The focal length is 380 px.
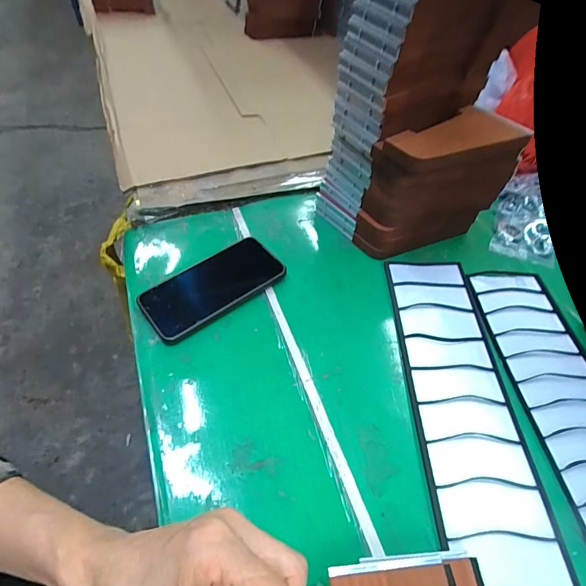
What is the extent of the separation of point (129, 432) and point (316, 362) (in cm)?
81.0

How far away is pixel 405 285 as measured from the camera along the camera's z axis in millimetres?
462

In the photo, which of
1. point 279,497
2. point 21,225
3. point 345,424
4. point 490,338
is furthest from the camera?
point 21,225

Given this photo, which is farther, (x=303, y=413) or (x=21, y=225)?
(x=21, y=225)

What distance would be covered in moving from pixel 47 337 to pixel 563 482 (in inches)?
52.09

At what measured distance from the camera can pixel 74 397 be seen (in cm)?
106.6

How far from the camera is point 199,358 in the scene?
1.289ft

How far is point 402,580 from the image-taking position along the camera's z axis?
0.257m

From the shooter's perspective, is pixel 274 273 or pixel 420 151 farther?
pixel 274 273

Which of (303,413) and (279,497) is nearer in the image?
(279,497)

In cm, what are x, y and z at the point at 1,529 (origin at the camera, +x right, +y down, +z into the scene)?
(-16.2, 13.2, 21.2)

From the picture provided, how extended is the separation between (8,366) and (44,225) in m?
0.681

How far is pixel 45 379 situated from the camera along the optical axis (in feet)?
3.625

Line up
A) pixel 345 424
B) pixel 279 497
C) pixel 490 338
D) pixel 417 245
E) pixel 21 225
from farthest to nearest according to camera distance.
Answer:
pixel 21 225 > pixel 417 245 > pixel 490 338 > pixel 345 424 > pixel 279 497

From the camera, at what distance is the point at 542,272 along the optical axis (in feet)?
1.605

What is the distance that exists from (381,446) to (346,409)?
0.045 m

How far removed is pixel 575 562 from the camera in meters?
0.292

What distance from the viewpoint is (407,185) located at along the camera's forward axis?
41.2 cm

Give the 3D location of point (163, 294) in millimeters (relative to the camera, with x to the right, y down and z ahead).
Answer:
(-147, 2, 432)

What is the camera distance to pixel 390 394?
37.6 cm

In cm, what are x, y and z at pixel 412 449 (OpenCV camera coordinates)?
(10.8, 14.1, 34.2)

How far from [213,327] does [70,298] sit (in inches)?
42.70

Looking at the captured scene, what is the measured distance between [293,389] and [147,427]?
0.139 m
